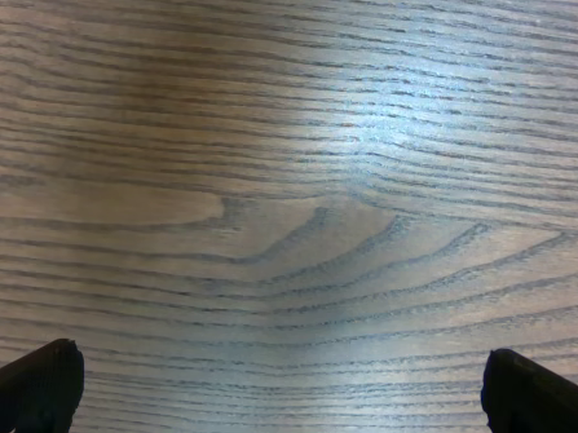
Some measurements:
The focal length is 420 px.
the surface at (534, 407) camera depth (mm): 77
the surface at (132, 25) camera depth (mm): 146
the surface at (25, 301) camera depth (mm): 171
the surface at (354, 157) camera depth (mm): 156
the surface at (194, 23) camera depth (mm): 146
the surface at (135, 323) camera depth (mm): 173
